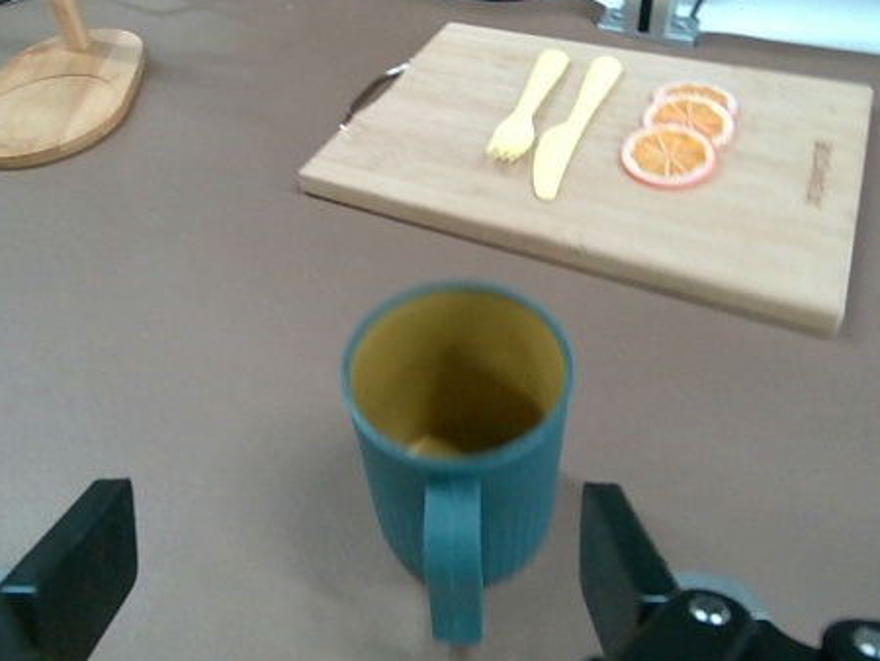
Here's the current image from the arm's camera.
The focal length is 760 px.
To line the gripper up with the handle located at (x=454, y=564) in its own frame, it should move 0.026 m right and 0.045 m down.
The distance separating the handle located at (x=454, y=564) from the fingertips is 0.084 m.
